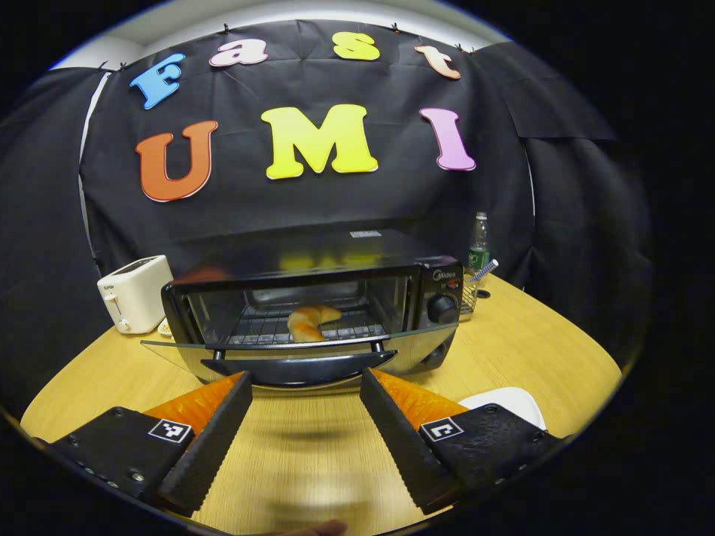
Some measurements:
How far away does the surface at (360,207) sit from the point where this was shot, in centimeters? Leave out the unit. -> 71.2
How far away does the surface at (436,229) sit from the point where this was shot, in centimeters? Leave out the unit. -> 75.9
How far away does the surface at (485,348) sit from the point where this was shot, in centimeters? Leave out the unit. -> 33.8
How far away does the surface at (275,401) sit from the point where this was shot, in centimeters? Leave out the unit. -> 24.9
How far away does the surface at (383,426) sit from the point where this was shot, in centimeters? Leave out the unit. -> 9.9
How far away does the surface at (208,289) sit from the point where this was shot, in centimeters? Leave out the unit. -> 19.6
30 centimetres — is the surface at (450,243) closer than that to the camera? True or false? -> False.
